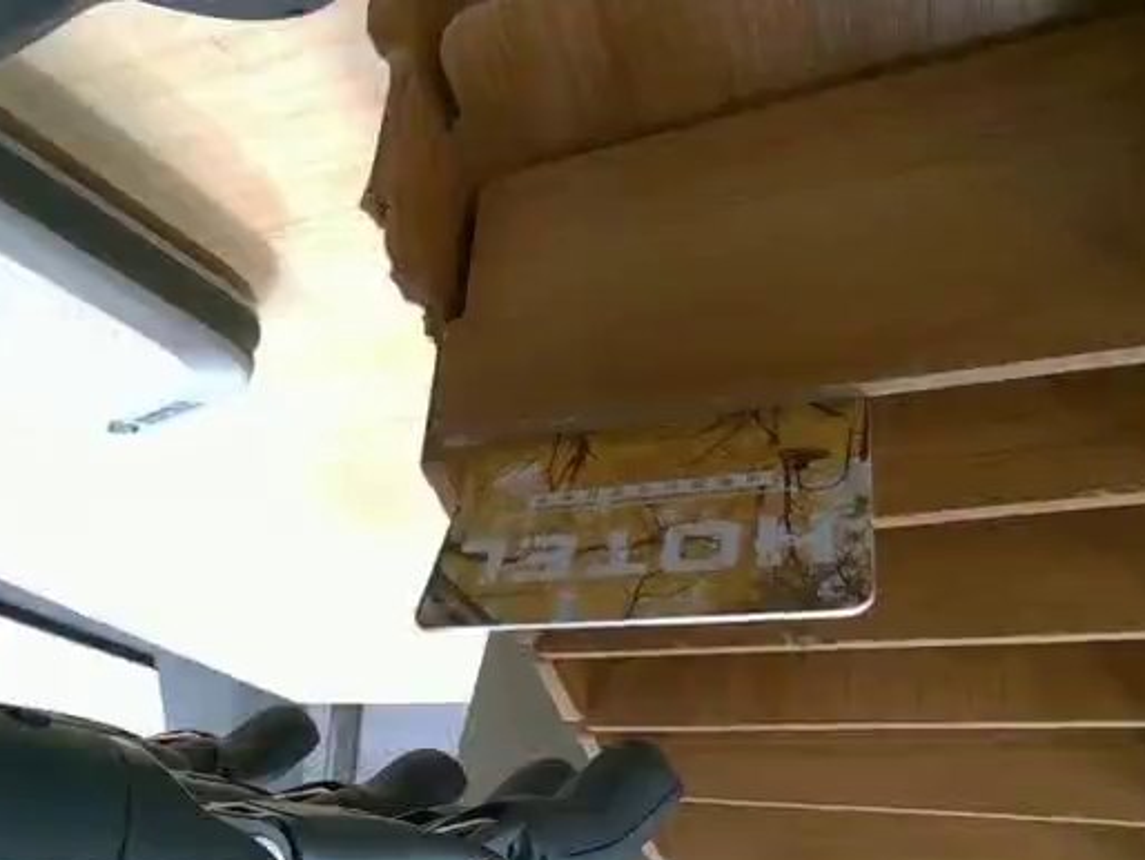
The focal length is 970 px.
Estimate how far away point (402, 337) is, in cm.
26.4
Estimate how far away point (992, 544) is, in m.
0.156
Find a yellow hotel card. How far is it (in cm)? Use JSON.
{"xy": [656, 515], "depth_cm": 12.1}
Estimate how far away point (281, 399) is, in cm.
30.2
